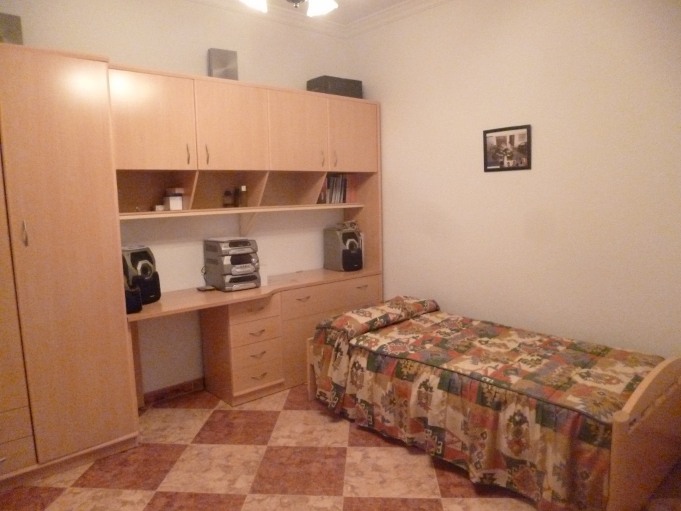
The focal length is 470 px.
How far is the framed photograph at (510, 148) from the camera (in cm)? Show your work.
Opposite edges: (483, 148), (531, 148)
Real span ≈ 30.1 cm
Span in pixels = 531 − 483 = 48 px
Depth = focal length × real span / span in pixels = 470 × 30.1 / 48 = 294.7 cm
